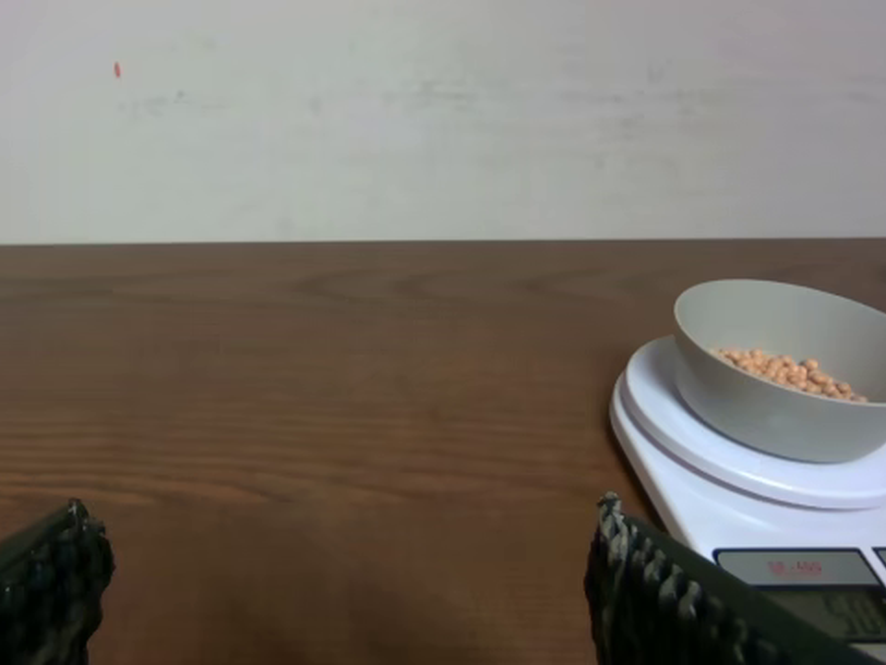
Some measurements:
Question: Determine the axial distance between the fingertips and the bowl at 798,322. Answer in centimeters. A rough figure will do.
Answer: 24 centimeters

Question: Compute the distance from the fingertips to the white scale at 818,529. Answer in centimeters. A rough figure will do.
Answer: 28 centimeters

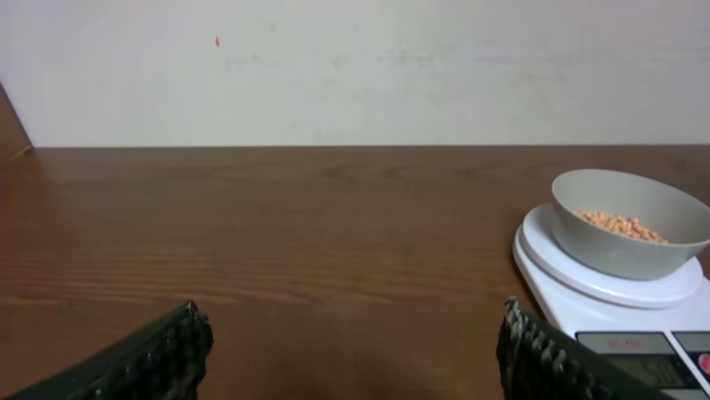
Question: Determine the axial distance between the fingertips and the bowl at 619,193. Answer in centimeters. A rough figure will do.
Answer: 24 centimeters

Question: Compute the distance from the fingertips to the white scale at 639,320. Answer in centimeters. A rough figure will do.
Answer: 28 centimeters

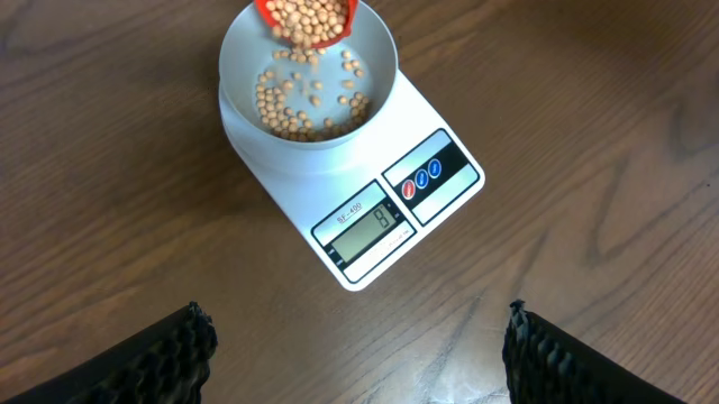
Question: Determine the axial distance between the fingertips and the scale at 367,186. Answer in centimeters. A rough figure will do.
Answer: 20 centimeters

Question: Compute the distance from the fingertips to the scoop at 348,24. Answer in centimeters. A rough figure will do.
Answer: 21 centimeters

